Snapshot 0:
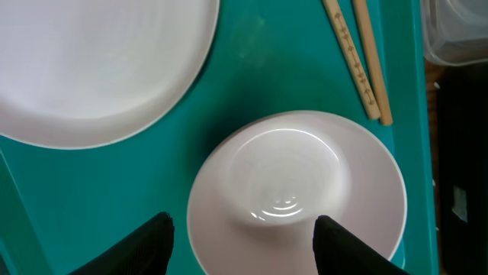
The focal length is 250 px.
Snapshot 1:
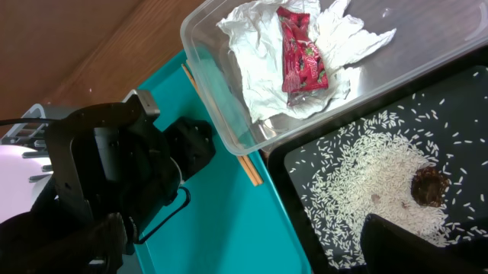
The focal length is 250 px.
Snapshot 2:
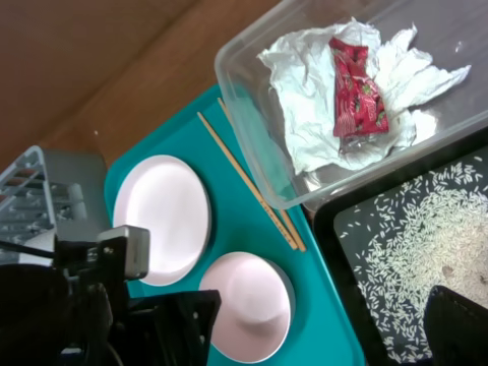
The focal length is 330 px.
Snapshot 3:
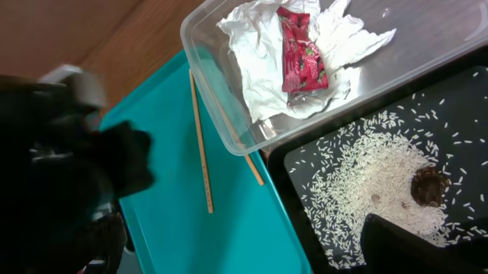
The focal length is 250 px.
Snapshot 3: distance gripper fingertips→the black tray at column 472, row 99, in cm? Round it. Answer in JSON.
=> {"estimate_cm": 30}
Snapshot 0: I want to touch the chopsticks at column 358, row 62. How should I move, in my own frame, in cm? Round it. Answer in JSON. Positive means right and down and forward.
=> {"right_cm": 7, "down_cm": -5, "forward_cm": 9}
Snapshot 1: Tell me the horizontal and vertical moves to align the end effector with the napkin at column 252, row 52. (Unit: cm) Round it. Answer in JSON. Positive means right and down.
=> {"right_cm": 1, "down_cm": -3}
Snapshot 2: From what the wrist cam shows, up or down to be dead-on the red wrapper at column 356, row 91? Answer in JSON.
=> {"estimate": "up"}
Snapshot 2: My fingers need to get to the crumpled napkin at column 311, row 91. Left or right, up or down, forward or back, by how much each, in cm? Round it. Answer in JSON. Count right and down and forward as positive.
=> {"right_cm": 5, "down_cm": -1, "forward_cm": 32}
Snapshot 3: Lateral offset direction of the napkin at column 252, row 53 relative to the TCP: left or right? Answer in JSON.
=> {"estimate": "right"}
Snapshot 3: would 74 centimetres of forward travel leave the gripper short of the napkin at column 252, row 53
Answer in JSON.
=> {"estimate": false}
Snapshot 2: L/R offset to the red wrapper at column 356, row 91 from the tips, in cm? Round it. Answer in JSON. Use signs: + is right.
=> {"right_cm": 9}
